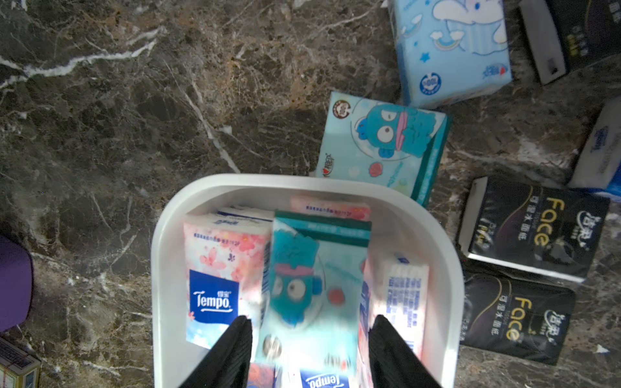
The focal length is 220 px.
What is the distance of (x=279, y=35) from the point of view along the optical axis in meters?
0.163

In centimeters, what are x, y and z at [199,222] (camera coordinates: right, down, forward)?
(-6.1, 1.3, 12.4)

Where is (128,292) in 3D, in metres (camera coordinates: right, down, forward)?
(-0.178, 0.087, 0.216)

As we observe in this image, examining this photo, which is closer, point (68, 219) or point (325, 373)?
point (325, 373)

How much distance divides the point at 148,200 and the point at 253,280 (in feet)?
0.482

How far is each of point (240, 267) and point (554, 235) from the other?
182mm

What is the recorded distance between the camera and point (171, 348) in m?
0.134

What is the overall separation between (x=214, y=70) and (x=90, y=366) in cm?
31.7

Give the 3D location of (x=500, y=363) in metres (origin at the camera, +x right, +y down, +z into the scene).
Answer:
(0.144, 0.115, 0.161)

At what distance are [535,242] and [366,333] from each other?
0.114 metres

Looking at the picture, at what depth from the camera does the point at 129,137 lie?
7.73 inches

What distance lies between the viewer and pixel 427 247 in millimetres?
110

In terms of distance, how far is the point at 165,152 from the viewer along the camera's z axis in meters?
0.191

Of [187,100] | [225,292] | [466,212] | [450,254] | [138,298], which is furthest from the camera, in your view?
[138,298]

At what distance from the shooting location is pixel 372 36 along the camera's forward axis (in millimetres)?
152

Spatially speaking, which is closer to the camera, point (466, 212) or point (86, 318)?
point (466, 212)

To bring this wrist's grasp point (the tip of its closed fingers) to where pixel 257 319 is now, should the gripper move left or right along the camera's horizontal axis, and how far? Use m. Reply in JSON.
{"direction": "left", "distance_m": 0.028}

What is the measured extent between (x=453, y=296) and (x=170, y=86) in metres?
0.239

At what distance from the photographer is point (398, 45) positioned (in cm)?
13.3

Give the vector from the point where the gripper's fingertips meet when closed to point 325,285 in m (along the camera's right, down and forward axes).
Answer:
(0.009, -0.008, 0.018)

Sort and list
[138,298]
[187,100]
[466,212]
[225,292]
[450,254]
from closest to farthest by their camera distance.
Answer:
[450,254], [225,292], [466,212], [187,100], [138,298]

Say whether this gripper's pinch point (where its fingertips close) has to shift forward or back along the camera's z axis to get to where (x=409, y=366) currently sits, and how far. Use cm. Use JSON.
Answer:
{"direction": "back", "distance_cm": 3.2}

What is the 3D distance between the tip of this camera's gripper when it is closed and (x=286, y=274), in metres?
0.028

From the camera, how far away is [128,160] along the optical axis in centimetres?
19.9

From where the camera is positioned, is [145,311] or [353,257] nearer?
[353,257]

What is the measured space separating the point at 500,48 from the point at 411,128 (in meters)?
0.058

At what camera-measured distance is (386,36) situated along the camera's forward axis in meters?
0.151
